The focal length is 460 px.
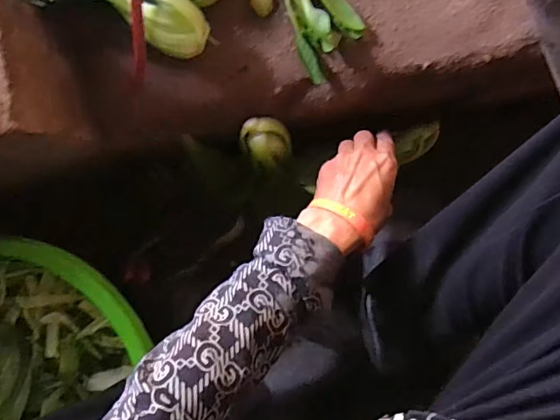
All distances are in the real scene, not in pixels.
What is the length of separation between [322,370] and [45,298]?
1.132ft

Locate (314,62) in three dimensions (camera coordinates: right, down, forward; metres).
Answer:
(0.032, -0.135, 0.414)

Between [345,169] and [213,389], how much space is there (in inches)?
8.26

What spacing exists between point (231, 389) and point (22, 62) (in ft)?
0.967

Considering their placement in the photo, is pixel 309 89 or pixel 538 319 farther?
pixel 309 89

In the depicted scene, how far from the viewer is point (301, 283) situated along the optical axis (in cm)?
34.6

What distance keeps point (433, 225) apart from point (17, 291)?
0.490 m

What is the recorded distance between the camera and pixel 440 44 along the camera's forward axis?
15.87 inches

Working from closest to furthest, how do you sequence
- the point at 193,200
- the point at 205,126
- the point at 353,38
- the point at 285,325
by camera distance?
the point at 285,325
the point at 353,38
the point at 205,126
the point at 193,200

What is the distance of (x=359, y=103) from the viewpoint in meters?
0.443

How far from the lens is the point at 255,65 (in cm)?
42.9

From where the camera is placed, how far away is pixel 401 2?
404 mm

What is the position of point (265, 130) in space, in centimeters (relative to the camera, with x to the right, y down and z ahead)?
(-1.4, -7.9, 45.4)

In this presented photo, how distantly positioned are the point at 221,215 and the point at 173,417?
12.25 inches

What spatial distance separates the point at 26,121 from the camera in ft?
1.199

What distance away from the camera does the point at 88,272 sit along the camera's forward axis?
482 mm

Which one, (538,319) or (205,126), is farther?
(205,126)

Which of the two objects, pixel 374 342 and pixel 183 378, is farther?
pixel 374 342

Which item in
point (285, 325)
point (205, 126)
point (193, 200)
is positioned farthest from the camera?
point (193, 200)

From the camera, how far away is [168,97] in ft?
1.474

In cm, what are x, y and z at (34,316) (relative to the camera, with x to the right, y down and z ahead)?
(-29.0, 12.6, 56.9)

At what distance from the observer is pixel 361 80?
0.423m

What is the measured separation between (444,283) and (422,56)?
0.205m
